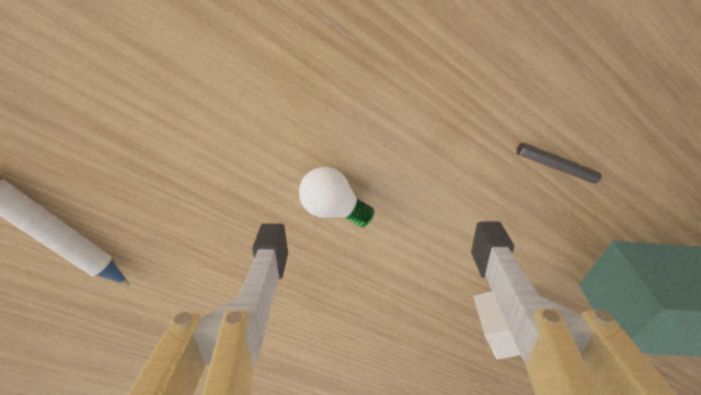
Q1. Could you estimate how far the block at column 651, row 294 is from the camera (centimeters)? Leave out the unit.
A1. 17.9

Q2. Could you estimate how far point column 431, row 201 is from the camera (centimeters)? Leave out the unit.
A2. 19.1

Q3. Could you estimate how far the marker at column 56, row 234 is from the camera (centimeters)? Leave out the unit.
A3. 19.5

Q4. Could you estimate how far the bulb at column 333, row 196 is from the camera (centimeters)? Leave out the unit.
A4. 16.2

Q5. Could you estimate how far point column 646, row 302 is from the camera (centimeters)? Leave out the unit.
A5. 18.1

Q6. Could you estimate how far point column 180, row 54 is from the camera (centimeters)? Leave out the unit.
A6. 14.5

